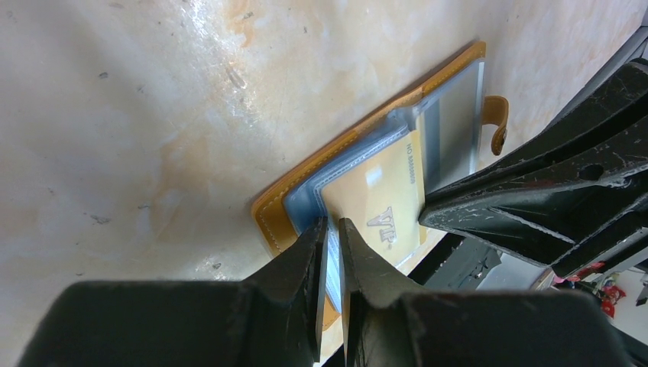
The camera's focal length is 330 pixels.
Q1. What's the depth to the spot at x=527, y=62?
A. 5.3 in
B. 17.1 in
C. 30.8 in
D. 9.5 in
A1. D

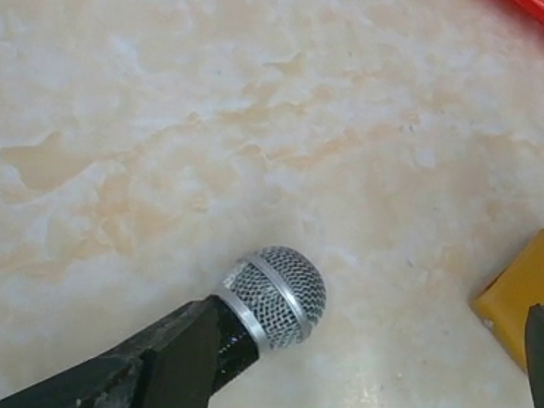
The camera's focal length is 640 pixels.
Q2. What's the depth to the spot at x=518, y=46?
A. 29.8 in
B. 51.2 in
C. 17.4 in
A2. C

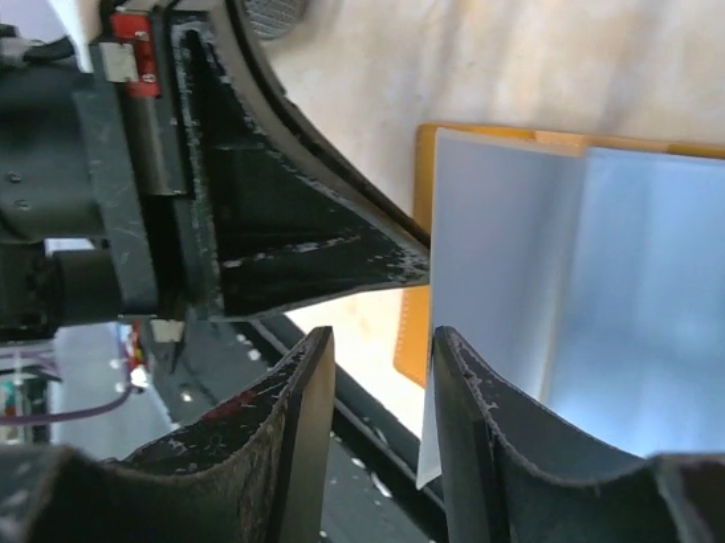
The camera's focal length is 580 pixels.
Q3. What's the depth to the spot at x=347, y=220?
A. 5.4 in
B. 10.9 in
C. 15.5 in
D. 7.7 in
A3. D

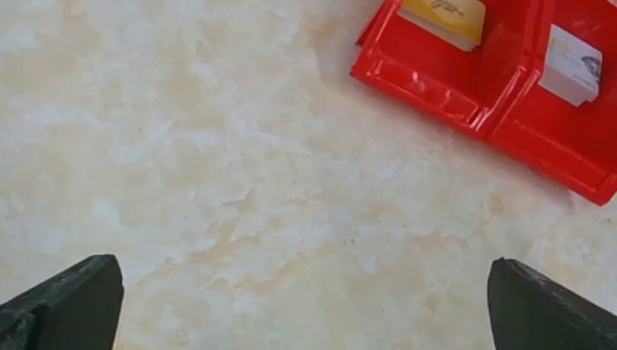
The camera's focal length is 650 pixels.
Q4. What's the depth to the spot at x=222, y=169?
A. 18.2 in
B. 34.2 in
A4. A

